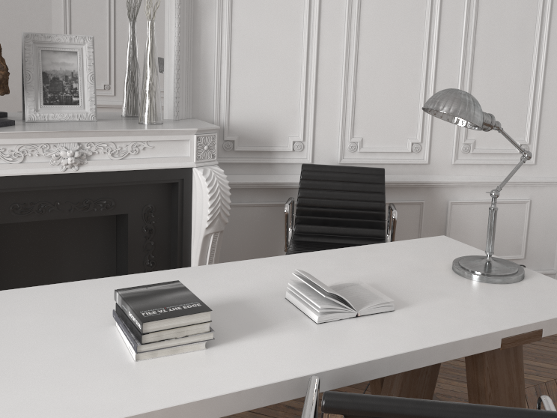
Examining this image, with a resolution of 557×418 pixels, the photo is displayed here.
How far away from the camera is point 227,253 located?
4.00 metres

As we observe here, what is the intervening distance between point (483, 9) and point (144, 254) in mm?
2483

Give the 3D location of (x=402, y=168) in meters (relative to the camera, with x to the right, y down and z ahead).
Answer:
(0.78, -0.25, 4.10)

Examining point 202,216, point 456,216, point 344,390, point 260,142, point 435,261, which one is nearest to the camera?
point 435,261

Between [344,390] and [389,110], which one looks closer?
[344,390]

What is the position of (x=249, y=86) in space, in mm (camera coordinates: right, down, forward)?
(-166, -708, 3800)

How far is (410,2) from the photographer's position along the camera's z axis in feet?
12.6

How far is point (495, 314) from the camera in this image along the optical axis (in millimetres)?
2112

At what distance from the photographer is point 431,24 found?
12.8 ft

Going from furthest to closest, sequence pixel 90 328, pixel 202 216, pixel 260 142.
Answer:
pixel 260 142, pixel 202 216, pixel 90 328

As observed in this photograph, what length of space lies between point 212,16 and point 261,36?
30cm

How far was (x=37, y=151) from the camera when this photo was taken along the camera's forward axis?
10.1 ft

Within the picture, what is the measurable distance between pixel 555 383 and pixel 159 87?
97.2 inches

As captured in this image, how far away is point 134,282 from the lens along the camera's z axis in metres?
2.31

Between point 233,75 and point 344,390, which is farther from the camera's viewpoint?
point 233,75

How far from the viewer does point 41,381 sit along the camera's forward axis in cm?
164

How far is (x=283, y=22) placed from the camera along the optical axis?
3.75 m

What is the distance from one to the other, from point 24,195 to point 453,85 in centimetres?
253

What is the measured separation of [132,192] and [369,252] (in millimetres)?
1343

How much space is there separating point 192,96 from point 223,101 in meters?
0.18

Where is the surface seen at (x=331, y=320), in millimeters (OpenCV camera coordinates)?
(160, 336, 2021)

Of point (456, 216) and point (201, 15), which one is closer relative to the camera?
point (201, 15)

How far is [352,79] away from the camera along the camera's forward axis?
389 cm
